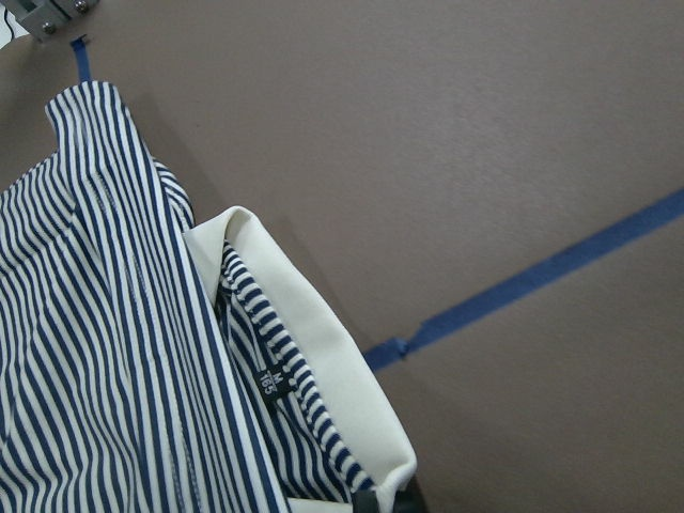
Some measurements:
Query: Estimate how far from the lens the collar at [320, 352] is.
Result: It's 19cm away.
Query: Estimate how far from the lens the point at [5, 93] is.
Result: It's 41cm away.
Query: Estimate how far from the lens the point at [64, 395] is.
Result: It's 23cm away.
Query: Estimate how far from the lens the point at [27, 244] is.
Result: It's 27cm away.
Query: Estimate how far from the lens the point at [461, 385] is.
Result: It's 19cm away.
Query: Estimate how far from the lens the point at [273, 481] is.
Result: It's 17cm away.
